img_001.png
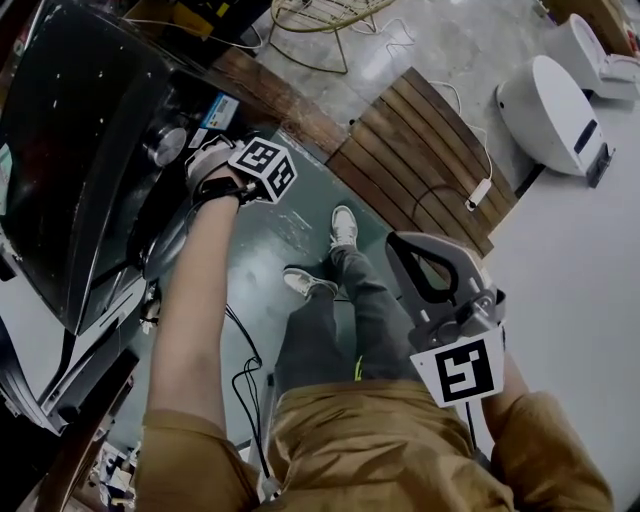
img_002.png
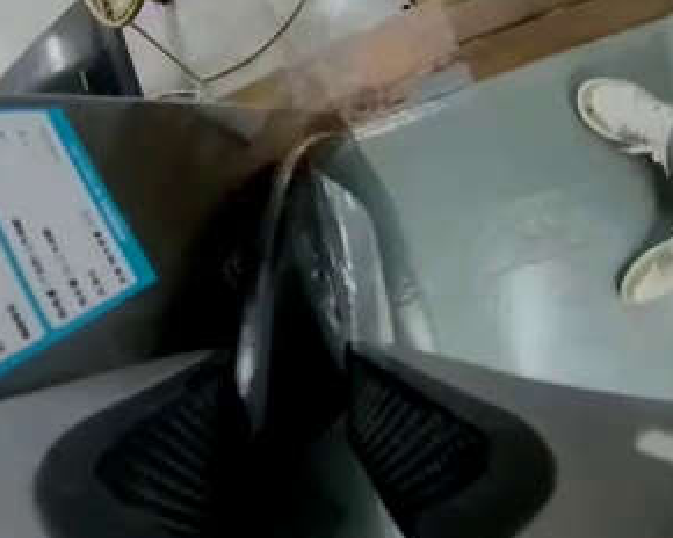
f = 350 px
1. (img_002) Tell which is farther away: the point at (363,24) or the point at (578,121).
point at (363,24)
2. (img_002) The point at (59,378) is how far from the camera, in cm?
7
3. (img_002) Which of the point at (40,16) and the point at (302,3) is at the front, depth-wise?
point at (302,3)
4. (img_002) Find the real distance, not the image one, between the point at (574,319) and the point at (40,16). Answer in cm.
213
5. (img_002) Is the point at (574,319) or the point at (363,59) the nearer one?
point at (363,59)
